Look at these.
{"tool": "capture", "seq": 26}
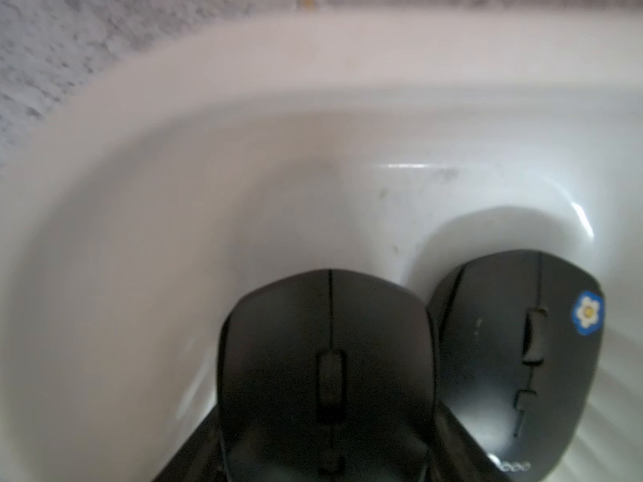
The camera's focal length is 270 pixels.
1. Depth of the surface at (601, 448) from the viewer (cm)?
9.2 cm
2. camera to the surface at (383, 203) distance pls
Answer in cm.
8.5 cm
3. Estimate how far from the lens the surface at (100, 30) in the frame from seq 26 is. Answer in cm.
8.2 cm
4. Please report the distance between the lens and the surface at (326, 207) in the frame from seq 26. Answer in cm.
8.5 cm
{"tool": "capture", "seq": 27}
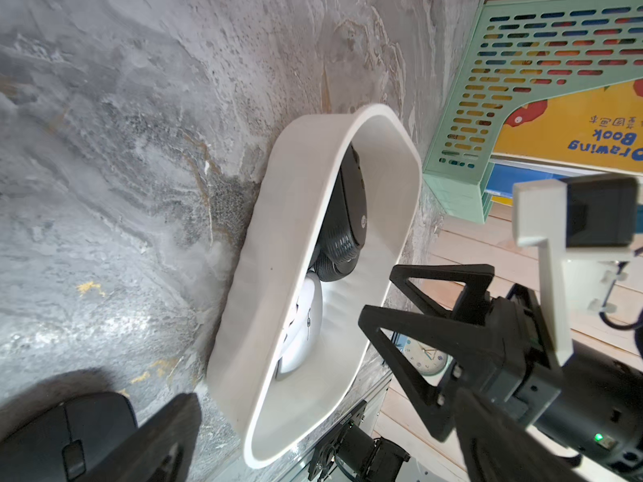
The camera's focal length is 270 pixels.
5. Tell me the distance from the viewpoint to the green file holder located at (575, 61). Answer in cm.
35.3 cm
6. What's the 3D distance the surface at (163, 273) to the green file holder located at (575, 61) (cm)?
52.2 cm
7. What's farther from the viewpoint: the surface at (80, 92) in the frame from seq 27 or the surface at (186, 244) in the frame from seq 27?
The surface at (186, 244) in the frame from seq 27
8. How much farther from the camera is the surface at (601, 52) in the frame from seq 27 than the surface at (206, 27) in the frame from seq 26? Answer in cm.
25.8 cm
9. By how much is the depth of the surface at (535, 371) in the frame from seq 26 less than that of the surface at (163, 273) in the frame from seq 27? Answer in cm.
7.3 cm
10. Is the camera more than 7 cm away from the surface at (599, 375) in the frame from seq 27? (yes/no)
Yes
